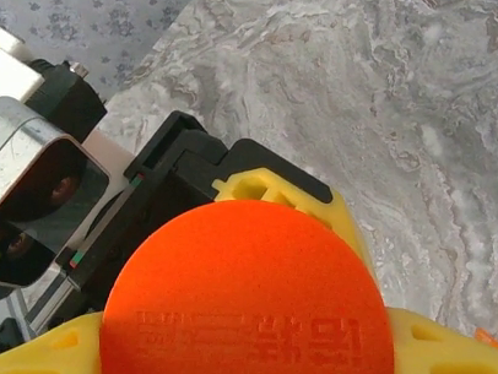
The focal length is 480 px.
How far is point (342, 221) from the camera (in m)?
0.152
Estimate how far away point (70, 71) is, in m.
0.133
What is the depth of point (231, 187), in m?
0.161
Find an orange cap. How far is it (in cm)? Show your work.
Position in the image: (245, 337)
Edge pixels: (102, 328), (389, 328)
Span in pixels = 389 - 102 = 287 px
True span ~ 4.5 cm
Distance from the camera = focal length * true span / span in pixels = 480 * 4.5 / 287 = 7.5 cm
